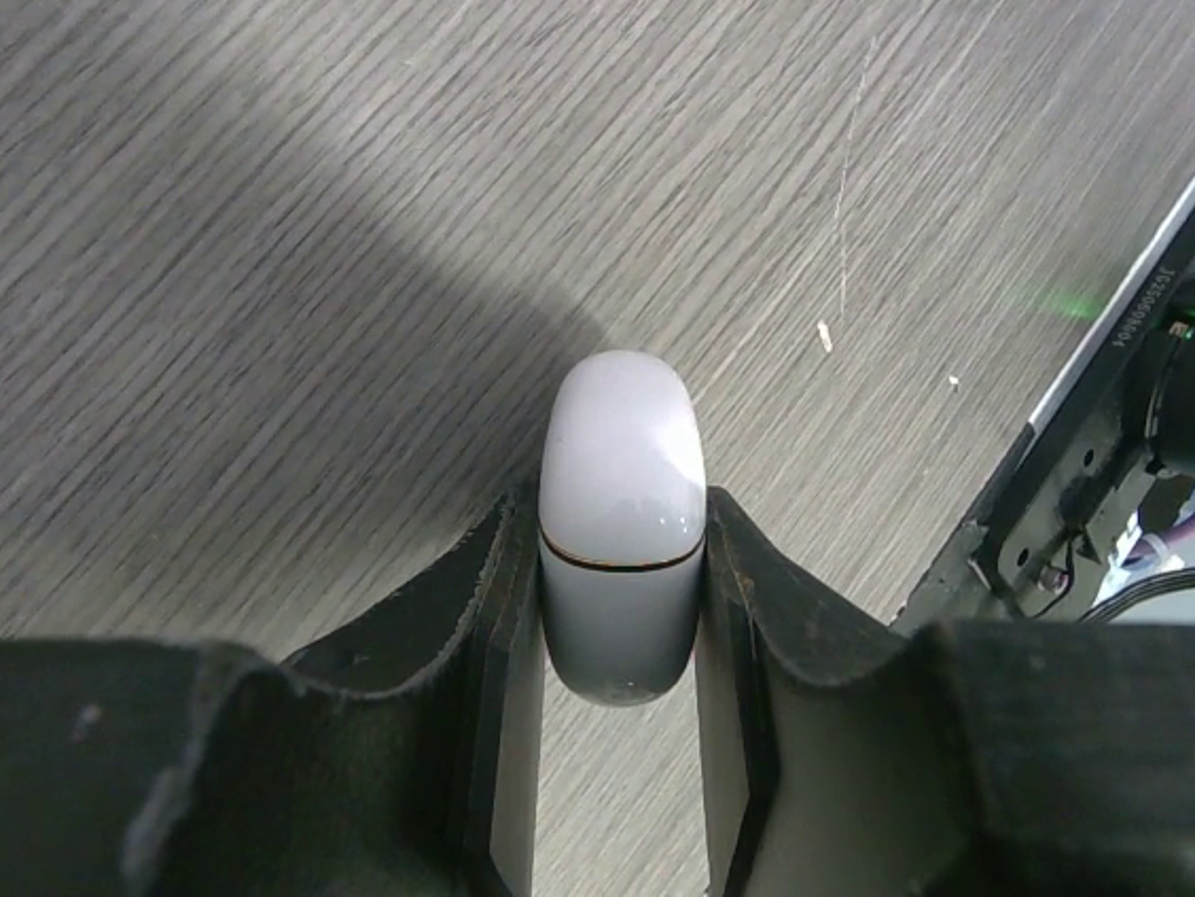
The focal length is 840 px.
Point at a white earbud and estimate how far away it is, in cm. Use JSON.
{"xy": [623, 473], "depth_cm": 10.6}
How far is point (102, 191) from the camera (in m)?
0.102
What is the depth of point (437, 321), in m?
0.133
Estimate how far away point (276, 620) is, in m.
0.131
